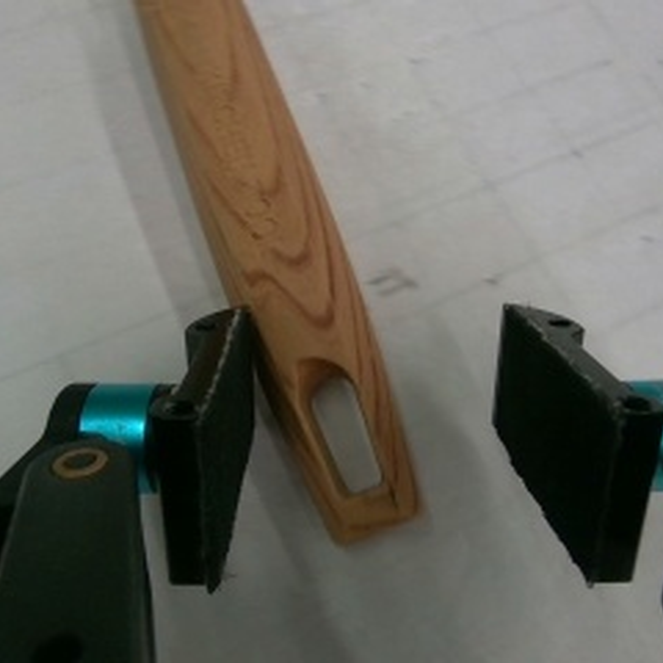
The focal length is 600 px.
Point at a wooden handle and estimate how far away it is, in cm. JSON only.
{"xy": [277, 244], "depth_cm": 9.4}
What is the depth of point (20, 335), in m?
0.110
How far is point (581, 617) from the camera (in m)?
0.101
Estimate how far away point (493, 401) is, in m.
0.114
